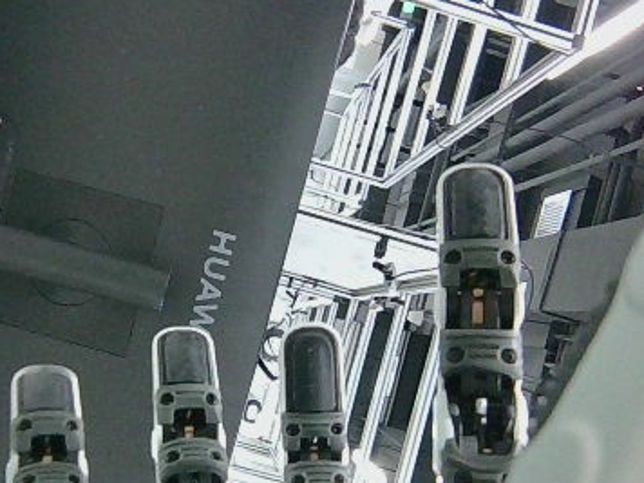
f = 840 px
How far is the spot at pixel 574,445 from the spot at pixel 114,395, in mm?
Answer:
The vector from the spot at pixel 574,445 to the spot at pixel 114,395 has a length of 607 millimetres.
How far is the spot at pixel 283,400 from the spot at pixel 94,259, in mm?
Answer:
The vector from the spot at pixel 283,400 to the spot at pixel 94,259 has a length of 389 millimetres.
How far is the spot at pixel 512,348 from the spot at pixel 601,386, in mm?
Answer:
The vector from the spot at pixel 512,348 to the spot at pixel 601,386 has a length of 107 millimetres.
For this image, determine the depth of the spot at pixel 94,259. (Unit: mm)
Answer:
The picture puts the spot at pixel 94,259 at a depth of 585 millimetres.
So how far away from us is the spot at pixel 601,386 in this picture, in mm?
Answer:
The camera sees the spot at pixel 601,386 at a depth of 79 millimetres.
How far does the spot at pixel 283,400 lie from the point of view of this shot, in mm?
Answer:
Judging by eye, the spot at pixel 283,400 is 227 millimetres from the camera.
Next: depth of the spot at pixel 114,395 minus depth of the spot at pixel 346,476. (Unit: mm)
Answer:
The spot at pixel 114,395 is more remote from the camera than the spot at pixel 346,476 by 426 millimetres.
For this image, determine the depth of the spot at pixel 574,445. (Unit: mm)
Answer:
The distance between the lens and the spot at pixel 574,445 is 78 millimetres.
